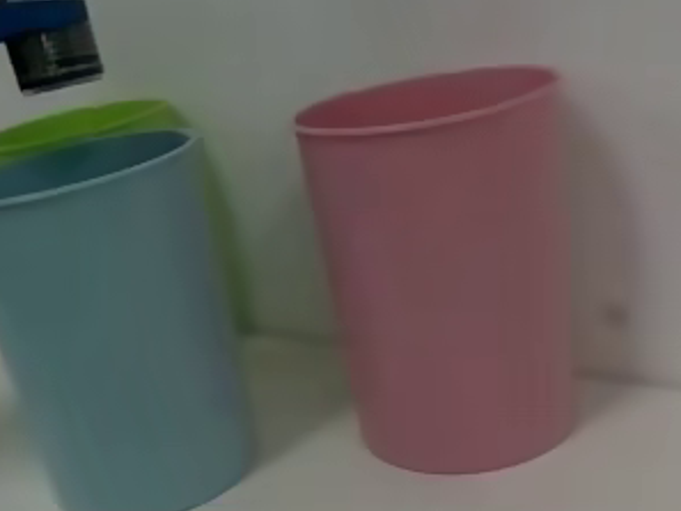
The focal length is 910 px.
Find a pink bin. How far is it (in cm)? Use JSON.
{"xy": [441, 237], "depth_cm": 46.6}
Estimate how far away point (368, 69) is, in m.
0.60
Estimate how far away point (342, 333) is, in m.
0.55
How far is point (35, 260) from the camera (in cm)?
49.0
